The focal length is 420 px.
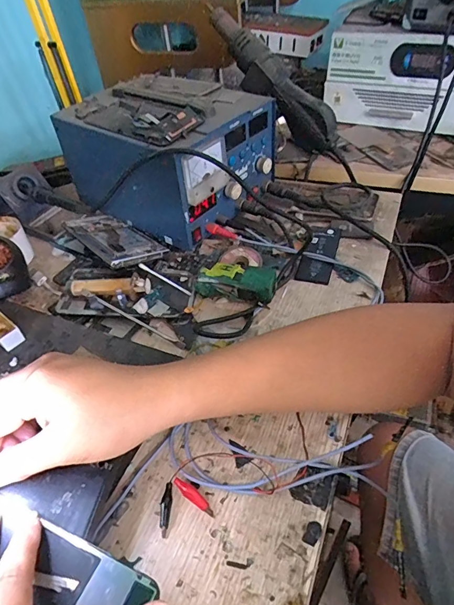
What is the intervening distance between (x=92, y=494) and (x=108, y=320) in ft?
0.657

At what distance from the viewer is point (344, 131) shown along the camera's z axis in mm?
746

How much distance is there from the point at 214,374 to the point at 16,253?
1.020 ft

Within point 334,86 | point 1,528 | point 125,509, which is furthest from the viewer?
point 334,86

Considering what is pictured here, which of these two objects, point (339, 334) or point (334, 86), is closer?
point (339, 334)

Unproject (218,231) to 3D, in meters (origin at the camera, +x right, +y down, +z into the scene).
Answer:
(-0.011, -0.088, 0.515)

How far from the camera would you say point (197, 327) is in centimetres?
43.7

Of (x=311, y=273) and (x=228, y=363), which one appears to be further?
(x=311, y=273)

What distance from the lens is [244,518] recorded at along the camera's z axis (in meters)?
0.309

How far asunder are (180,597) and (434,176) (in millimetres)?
634

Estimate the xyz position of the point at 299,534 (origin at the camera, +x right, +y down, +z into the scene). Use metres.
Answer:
(0.052, 0.166, 0.299)

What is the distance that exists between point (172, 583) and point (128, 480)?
0.269 ft

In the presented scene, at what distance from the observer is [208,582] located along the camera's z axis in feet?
0.930

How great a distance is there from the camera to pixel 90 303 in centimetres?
45.6

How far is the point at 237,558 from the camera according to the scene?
0.957 feet

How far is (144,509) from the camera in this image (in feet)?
1.051

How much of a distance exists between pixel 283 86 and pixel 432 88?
0.297 m

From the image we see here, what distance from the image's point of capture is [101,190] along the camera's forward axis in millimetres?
568

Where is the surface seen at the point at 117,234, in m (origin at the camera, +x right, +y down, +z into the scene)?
(-0.141, -0.088, 0.535)

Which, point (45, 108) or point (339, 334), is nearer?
point (339, 334)

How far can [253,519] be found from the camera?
0.308 meters

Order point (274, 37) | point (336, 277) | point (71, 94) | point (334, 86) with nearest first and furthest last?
1. point (336, 277)
2. point (71, 94)
3. point (334, 86)
4. point (274, 37)

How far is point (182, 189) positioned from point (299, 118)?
0.656 feet
